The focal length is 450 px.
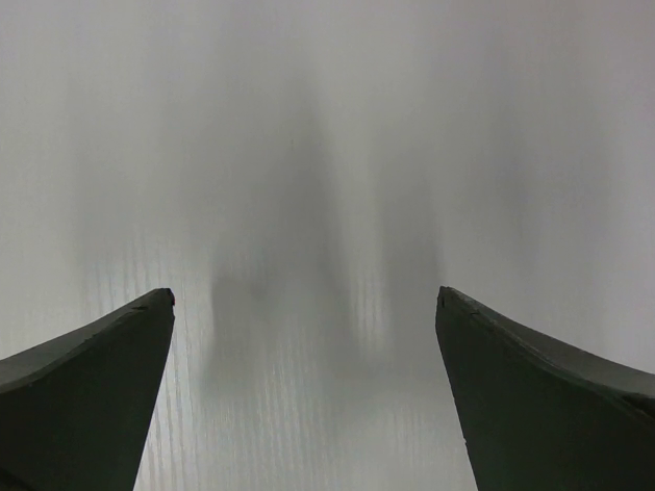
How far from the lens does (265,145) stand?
0.184m

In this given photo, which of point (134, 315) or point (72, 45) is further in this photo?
point (72, 45)

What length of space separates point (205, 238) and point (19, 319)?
3.24 inches

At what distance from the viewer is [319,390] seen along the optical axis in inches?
7.07

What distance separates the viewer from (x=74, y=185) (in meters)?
0.179

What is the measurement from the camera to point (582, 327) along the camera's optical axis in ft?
0.610

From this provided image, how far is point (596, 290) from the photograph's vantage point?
0.187m

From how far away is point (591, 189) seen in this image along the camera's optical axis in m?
0.189

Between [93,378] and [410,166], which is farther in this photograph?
[410,166]

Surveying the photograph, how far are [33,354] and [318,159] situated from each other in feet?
0.411

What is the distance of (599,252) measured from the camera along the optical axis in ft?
0.616

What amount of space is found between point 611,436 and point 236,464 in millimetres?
148

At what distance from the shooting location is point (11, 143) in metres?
0.179

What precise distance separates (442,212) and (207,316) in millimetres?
104

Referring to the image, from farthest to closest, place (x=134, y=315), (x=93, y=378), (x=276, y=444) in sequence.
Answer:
(x=276, y=444) → (x=134, y=315) → (x=93, y=378)

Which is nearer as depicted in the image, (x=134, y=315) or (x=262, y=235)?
(x=134, y=315)

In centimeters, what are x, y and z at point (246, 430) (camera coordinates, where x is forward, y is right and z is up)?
(17.7, -3.3, -7.4)

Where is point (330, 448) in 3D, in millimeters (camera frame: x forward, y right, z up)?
(179, 1, -81)

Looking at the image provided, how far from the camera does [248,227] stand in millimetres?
181

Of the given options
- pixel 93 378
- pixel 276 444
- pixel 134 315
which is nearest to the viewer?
pixel 93 378

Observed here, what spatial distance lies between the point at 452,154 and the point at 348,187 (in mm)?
45

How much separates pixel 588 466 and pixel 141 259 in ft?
0.528

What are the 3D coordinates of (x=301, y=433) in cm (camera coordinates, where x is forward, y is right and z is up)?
(17.8, -1.1, -7.5)
